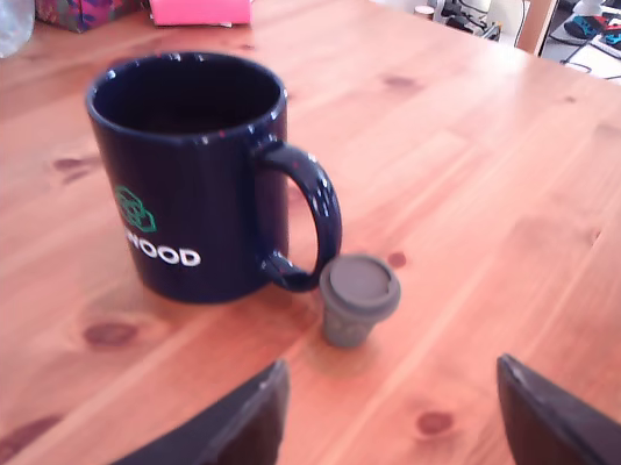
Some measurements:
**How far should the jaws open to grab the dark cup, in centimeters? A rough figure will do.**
About 9cm

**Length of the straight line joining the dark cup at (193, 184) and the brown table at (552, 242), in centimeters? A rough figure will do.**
About 22cm

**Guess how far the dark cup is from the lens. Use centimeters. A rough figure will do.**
About 21cm

